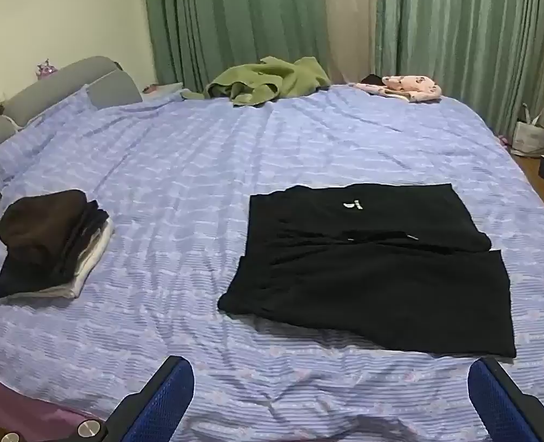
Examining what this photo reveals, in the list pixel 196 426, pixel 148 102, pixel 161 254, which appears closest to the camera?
pixel 196 426

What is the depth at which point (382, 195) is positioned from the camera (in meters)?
0.77

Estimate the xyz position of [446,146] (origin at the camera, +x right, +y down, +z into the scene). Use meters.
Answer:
(0.574, -0.270, 0.992)

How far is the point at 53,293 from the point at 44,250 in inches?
5.09

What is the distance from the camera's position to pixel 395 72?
2163mm

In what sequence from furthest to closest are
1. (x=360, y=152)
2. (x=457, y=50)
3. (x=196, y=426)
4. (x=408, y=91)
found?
(x=457, y=50) → (x=408, y=91) → (x=360, y=152) → (x=196, y=426)

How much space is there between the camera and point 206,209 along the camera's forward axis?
81.3 cm

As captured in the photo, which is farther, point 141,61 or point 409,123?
point 141,61

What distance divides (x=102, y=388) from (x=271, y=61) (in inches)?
61.51

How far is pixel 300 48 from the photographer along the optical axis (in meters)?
2.26

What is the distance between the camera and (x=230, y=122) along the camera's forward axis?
126.7cm

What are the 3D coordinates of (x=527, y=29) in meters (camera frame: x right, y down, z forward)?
(1.750, -1.526, 1.608)

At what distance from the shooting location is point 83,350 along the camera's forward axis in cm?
53.6

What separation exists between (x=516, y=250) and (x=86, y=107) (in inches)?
70.54

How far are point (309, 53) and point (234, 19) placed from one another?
63.8 cm

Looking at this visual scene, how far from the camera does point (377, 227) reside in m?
0.67

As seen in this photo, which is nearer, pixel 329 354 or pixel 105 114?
pixel 329 354

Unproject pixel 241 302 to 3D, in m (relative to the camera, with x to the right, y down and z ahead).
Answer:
(-0.054, 0.138, 0.556)

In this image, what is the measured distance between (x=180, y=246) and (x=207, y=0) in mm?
2234

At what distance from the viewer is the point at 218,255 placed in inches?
26.56

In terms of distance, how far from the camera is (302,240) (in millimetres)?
656

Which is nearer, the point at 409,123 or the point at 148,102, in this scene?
the point at 409,123

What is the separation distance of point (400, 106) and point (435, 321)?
113.2 cm
